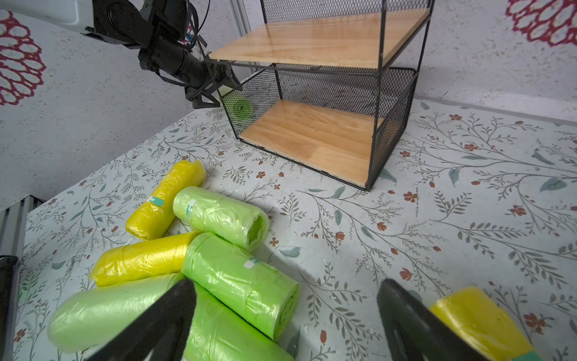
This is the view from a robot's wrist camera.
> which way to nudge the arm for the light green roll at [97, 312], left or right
left
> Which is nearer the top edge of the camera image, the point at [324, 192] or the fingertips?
the point at [324, 192]
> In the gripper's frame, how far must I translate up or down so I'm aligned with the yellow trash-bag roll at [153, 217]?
down: 0.096 m
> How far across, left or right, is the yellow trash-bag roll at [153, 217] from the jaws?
left: 0.199 m
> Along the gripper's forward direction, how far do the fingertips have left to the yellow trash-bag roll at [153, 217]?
approximately 0.178 m
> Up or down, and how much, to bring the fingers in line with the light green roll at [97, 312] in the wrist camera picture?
down: 0.130 m
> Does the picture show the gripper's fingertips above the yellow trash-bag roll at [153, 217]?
no
